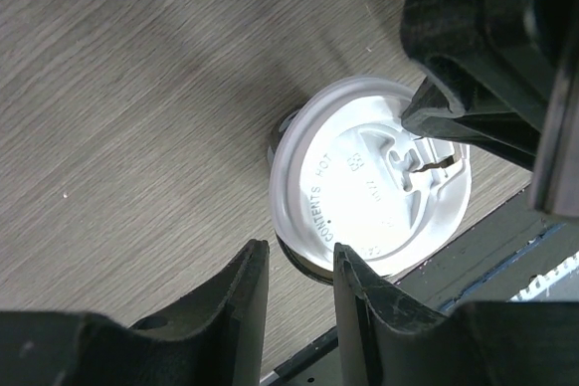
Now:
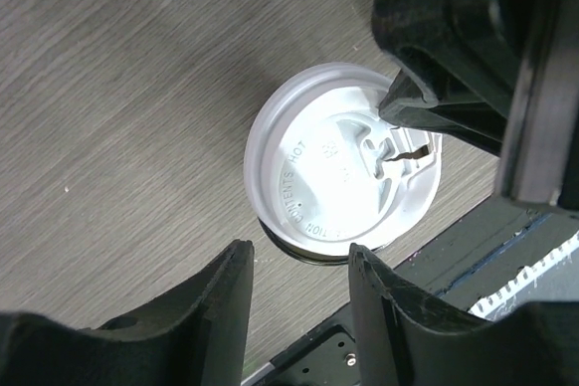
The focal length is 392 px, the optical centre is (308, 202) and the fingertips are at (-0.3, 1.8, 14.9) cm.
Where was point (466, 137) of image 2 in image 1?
[490, 148]
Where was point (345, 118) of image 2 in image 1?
[368, 130]
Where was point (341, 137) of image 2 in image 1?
[366, 149]
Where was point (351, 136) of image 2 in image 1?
[376, 148]
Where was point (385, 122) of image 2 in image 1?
[408, 133]
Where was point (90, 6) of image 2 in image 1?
[89, 3]
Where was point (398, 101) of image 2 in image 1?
[422, 111]
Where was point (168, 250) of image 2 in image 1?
[171, 258]
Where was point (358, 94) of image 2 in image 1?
[381, 104]
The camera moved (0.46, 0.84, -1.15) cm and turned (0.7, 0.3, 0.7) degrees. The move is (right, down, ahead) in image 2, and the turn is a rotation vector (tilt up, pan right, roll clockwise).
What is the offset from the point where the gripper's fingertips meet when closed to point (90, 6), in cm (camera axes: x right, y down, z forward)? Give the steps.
Match in image 1: (89, 3)
Lens distortion: small
With the camera's turn undone = (89, 3) rotated by (-0.7, -0.3, -0.7) degrees = (85, 11)
Disparity in x = 85 − 90 = -5 px, too small to triangulate
Depth by eye ≈ 20.7 cm
Right of the camera ≈ -11.7 cm
Down from the camera ≈ -10.5 cm
Offset = (right, down, depth) − fingertips = (-11.7, -10.5, 20.7) − (-0.3, 1.8, 14.9) = (-11.4, -12.3, 5.8) cm
Between the fingers? no
